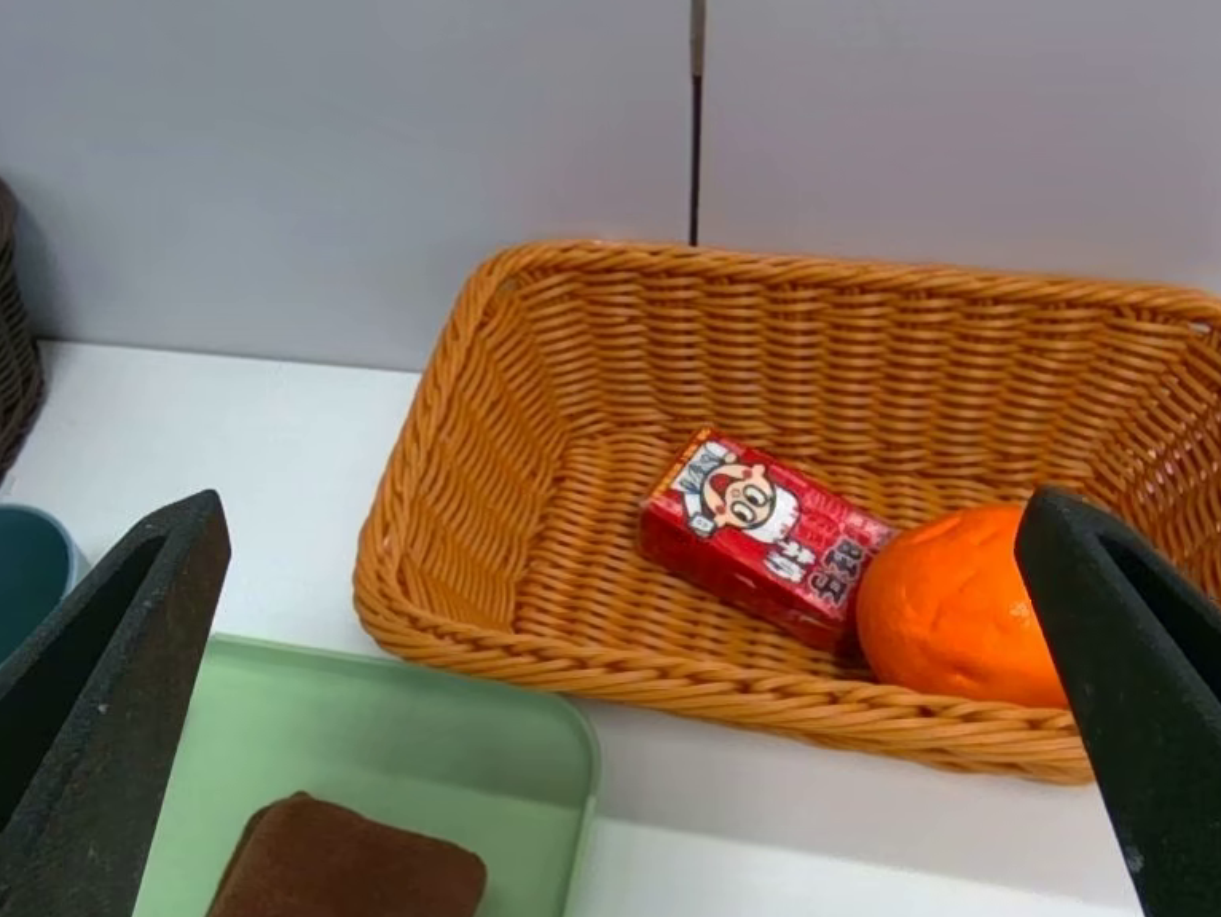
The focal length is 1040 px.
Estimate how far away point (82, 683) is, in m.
0.090
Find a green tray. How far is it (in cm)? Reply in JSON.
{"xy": [461, 758], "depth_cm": 39.2}
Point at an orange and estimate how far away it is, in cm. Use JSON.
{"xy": [942, 603], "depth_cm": 32.1}
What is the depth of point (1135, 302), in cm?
37.2
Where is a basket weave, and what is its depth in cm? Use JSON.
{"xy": [942, 383], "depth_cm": 41.0}
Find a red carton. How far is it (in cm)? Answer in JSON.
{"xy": [751, 531], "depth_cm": 38.6}
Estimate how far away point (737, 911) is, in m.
0.353
